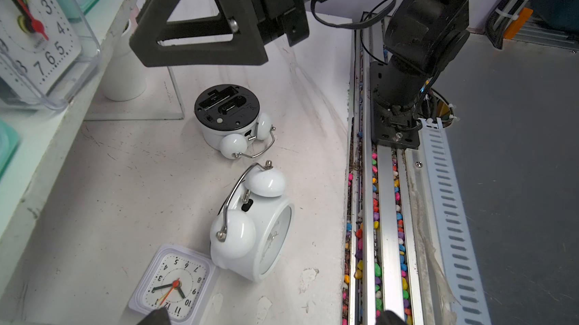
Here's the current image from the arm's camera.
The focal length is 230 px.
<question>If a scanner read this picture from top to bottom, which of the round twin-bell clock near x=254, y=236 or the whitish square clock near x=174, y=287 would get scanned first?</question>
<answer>The round twin-bell clock</answer>
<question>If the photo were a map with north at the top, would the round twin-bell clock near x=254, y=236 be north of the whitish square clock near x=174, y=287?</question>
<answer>Yes</answer>
